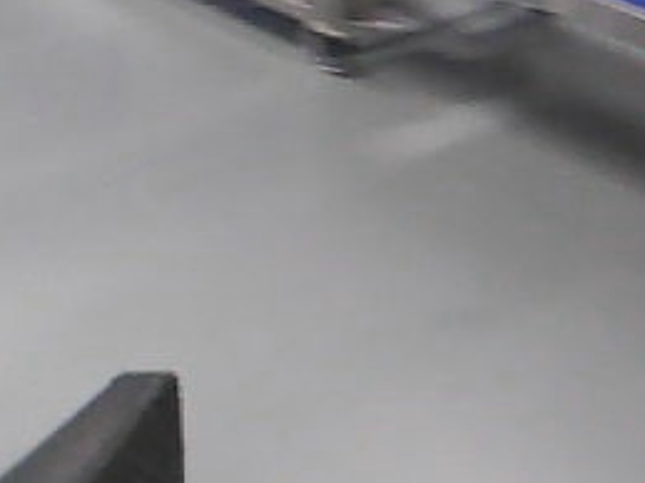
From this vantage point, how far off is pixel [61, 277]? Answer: I'd estimate 1.96 m.
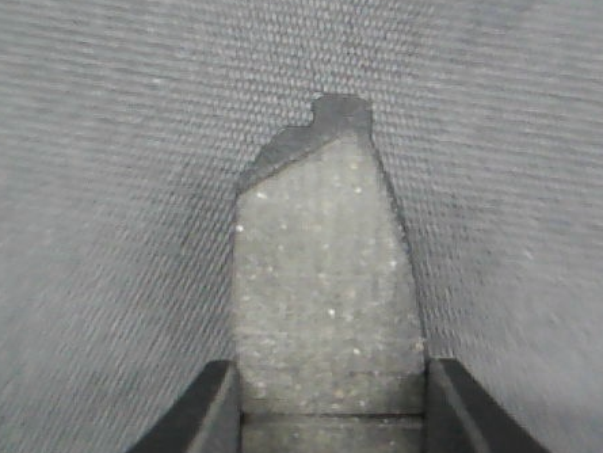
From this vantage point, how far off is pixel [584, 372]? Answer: I'd estimate 0.16 m.
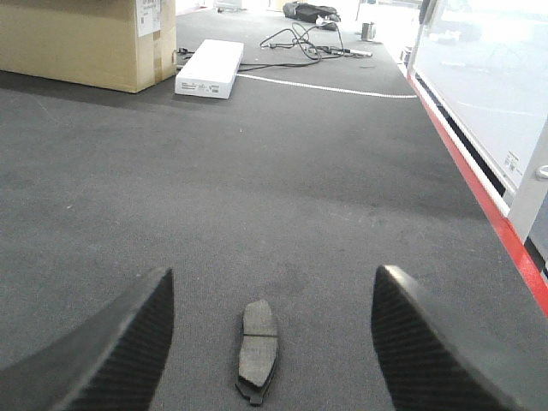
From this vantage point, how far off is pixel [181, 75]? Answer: I'd estimate 1.09 m.
